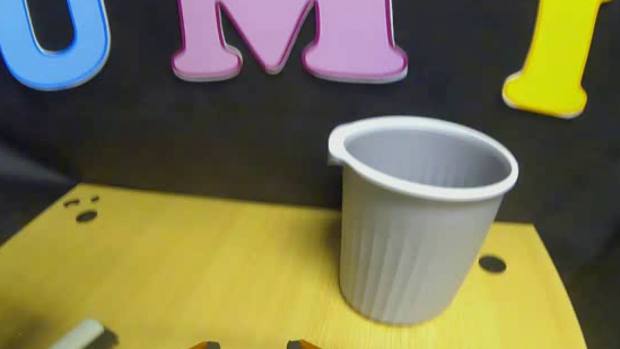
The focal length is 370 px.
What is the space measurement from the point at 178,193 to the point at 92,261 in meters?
0.254

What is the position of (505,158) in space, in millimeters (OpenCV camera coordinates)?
(244, -25, 403)

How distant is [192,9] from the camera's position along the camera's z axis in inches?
18.21

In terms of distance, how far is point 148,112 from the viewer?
603 mm

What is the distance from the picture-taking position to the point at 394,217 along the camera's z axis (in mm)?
353

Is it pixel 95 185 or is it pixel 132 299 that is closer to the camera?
pixel 132 299

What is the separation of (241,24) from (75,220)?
0.572m

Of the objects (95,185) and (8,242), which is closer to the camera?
(8,242)

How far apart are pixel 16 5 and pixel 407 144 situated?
0.743 metres

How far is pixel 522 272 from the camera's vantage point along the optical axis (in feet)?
1.669

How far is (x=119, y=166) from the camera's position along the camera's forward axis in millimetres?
694

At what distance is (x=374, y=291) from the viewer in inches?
16.36

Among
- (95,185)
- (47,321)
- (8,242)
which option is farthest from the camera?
(95,185)

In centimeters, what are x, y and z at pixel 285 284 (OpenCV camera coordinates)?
(-3.3, 18.2, 50.9)

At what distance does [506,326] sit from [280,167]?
0.481 metres

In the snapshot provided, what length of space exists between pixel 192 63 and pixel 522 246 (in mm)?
672

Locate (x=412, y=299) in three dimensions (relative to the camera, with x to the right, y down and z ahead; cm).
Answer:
(12.9, 16.7, 40.1)

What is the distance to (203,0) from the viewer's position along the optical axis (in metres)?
0.452

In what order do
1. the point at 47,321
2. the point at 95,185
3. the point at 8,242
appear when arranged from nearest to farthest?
the point at 47,321
the point at 8,242
the point at 95,185

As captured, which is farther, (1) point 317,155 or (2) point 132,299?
(1) point 317,155

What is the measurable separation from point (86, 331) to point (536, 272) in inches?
26.75

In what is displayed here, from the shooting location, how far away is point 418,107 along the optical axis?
544mm

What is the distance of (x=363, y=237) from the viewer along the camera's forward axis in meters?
0.404
